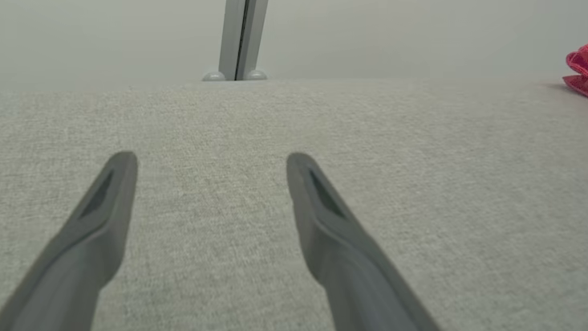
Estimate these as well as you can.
Depth of point (x=119, y=98) from the viewer? Roughly is fine. -> 253 mm.
Looking at this photo, what's the depth of the grey fabric-covered table located at (x=225, y=124)? Roughly is fine. -> 243 mm.
What depth would a depth sensor at the camera report for point (x=467, y=244)? Roughly is fine. -> 190 mm.
need distance point (x=526, y=324) to the grey fabric-covered table located at (x=225, y=124)
Roughly is fine. -> 172 mm.
Which would the camera see as farther away: point (x=36, y=158) or point (x=444, y=173)? -> Point (x=444, y=173).
When you look at this picture and think about how far things are from the camera, which would you say is nearer, point (x=468, y=97) or point (x=28, y=63)? -> Point (x=468, y=97).
From where this photo was taken, how far away is point (x=526, y=324)? Roughly is fine. -> 161 mm.
